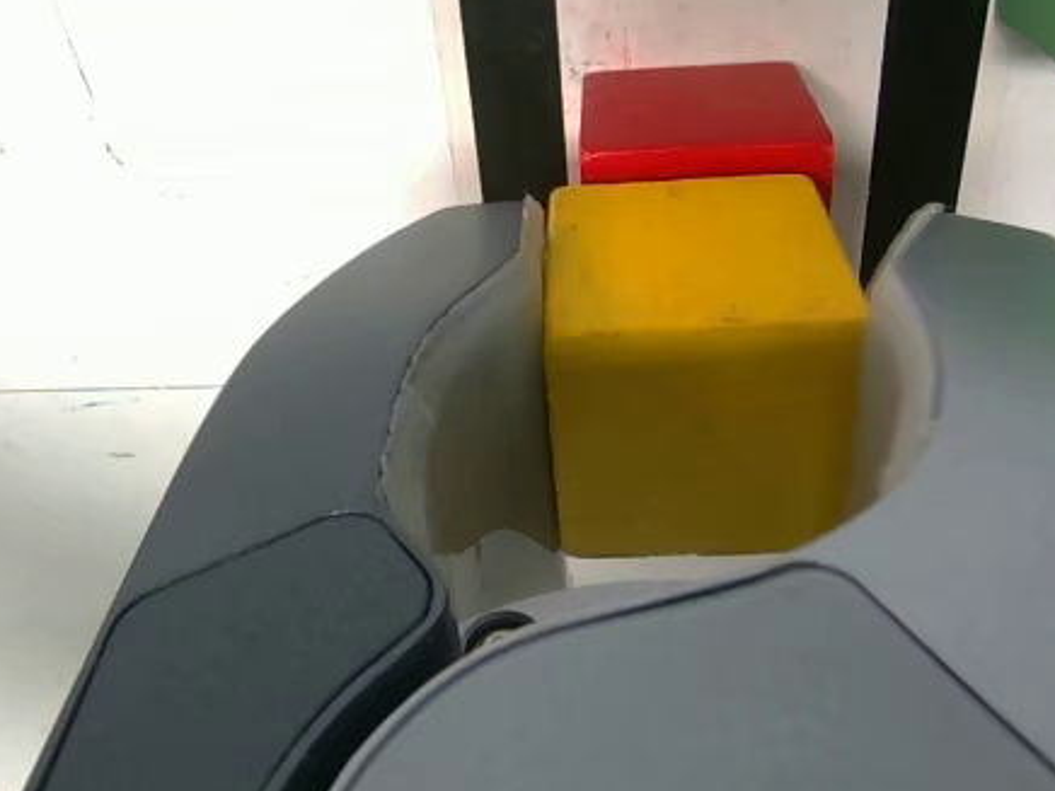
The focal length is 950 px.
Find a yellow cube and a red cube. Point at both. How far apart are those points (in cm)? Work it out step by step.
Yellow cube: at (698, 359), depth ≈ 11.4 cm
Red cube: at (702, 124), depth ≈ 15.5 cm
Difference across the image ≈ 3.7 cm
Depth difference = 15.5 - 11.4 = 4.1 cm
Distance = sqrt(difference across the image^2 + depth difference^2) = sqrt(3.7^2 + 4.1^2) = 5.5 cm
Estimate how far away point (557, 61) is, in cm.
18.3
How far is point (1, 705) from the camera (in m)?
0.301
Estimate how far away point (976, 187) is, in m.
0.192
